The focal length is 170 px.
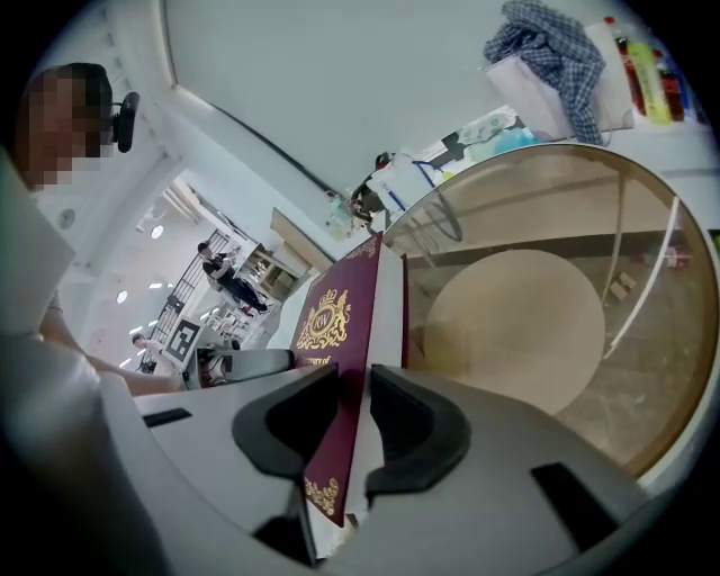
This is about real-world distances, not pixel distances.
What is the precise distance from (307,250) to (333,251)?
0.455 m

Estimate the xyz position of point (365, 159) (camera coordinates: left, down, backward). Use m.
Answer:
(-0.041, -0.678, -0.803)

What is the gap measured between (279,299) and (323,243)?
4.647ft

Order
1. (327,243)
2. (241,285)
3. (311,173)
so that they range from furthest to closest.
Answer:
(241,285) > (327,243) > (311,173)

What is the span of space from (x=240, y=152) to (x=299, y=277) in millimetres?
1798

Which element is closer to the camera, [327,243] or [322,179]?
[322,179]

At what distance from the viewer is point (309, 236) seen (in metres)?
1.534

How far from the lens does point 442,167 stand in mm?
629

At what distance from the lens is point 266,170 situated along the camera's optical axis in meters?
1.029

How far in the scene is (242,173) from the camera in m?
1.088

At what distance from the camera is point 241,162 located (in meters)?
0.948

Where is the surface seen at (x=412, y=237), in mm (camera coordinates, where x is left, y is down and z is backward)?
(-180, -152, -535)

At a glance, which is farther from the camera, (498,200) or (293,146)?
(293,146)

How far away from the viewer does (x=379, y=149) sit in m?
0.703

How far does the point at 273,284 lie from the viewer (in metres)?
2.732

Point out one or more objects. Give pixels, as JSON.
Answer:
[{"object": "book", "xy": [339, 327]}]

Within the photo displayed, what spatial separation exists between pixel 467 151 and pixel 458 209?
216 mm

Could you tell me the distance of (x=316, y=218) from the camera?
121.2 centimetres
